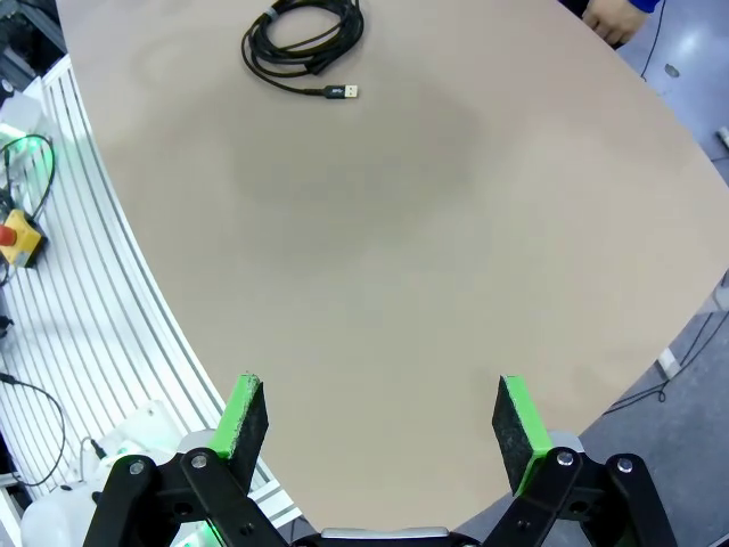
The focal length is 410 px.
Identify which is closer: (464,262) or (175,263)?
(464,262)

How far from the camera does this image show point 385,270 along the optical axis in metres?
0.371

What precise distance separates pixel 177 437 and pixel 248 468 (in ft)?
1.559

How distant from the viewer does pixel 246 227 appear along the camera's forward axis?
1.279ft

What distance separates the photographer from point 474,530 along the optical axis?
1.092m

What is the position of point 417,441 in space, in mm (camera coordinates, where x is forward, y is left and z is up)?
(343, -45, -140)

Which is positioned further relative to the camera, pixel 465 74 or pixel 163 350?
pixel 163 350

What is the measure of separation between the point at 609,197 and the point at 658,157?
0.315 feet

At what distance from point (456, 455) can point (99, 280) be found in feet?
1.881

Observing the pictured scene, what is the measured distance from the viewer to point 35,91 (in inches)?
25.61

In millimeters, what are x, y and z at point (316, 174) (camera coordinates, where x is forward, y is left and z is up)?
(392, 49, 106)

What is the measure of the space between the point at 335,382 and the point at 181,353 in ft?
0.935

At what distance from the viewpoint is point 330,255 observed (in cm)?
37.7

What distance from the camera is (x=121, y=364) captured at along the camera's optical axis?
1.750ft

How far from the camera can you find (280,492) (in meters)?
0.484

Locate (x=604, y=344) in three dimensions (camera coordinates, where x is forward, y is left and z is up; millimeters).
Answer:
(340, -224, -58)

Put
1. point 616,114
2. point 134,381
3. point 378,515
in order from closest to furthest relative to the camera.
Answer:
point 378,515 < point 616,114 < point 134,381

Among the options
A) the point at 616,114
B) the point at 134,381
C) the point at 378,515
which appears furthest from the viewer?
the point at 134,381

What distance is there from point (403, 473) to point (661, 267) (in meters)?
0.327

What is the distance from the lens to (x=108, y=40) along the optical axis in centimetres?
47.0

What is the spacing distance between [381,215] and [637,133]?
0.309 meters

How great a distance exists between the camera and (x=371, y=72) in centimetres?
40.7

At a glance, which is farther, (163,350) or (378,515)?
(163,350)
